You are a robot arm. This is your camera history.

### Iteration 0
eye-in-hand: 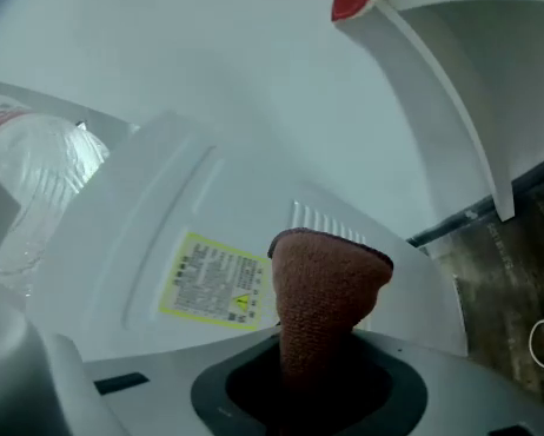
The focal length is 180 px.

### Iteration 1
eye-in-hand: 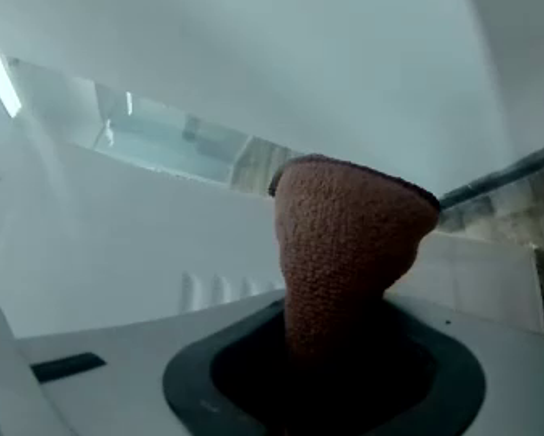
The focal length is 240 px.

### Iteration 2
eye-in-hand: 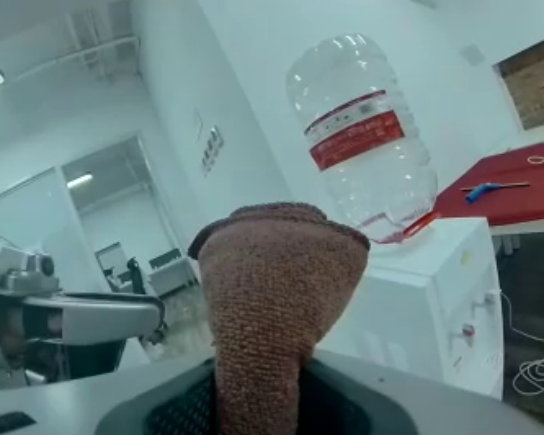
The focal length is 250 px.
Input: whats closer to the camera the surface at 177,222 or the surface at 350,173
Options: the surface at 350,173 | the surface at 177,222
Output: the surface at 350,173
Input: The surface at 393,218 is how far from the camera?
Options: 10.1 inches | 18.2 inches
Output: 18.2 inches
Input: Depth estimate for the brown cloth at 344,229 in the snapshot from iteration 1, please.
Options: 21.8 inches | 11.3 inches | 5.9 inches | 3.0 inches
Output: 3.0 inches
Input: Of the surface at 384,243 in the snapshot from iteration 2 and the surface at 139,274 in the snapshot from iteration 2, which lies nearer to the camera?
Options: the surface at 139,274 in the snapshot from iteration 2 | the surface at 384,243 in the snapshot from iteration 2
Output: the surface at 384,243 in the snapshot from iteration 2
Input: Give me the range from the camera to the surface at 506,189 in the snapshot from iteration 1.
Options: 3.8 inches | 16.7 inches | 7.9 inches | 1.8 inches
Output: 16.7 inches
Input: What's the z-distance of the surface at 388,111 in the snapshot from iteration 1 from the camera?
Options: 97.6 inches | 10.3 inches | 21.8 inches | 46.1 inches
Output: 10.3 inches
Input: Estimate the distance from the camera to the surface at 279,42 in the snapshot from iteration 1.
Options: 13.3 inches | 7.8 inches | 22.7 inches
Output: 7.8 inches
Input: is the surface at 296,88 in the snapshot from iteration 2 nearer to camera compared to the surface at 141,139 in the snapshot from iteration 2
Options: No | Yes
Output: Yes
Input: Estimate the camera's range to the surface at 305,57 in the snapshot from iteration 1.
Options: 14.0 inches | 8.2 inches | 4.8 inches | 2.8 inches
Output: 8.2 inches
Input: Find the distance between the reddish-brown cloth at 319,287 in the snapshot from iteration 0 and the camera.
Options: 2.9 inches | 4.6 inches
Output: 2.9 inches
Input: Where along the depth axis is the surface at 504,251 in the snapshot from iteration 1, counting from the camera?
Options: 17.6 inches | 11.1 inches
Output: 11.1 inches
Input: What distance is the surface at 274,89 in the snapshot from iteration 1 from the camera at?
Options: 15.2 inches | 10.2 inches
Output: 10.2 inches
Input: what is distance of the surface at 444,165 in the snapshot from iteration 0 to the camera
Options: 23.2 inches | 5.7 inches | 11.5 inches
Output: 11.5 inches
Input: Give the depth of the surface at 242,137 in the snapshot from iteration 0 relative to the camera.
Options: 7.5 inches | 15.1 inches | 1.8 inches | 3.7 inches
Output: 15.1 inches
